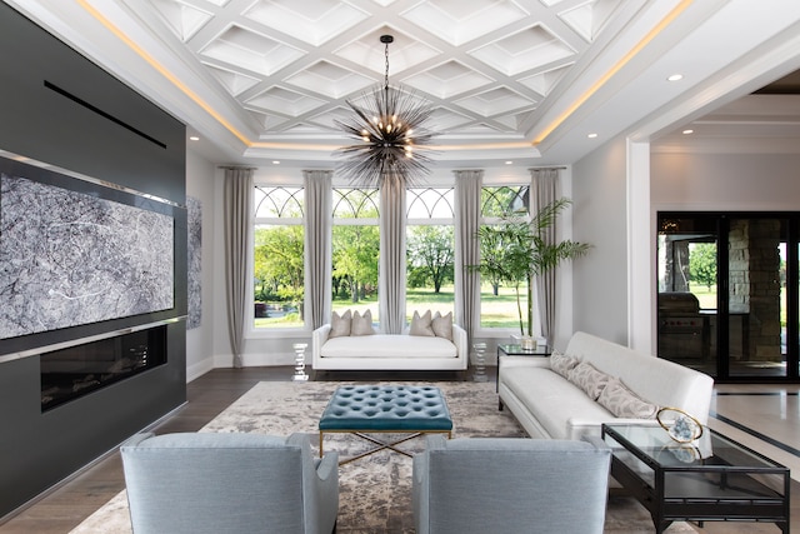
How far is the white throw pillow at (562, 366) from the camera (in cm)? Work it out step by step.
Endpoints: (551, 354), (574, 368)
Actual span ~ 25.6 cm
Span in pixels = sqrt((574 - 551)**2 + (368 - 354)**2) = 27 px
Focal length ~ 430 px
Depth = focal length * actual span / span in pixels = 430 * 25.6 / 27 = 407.7 cm
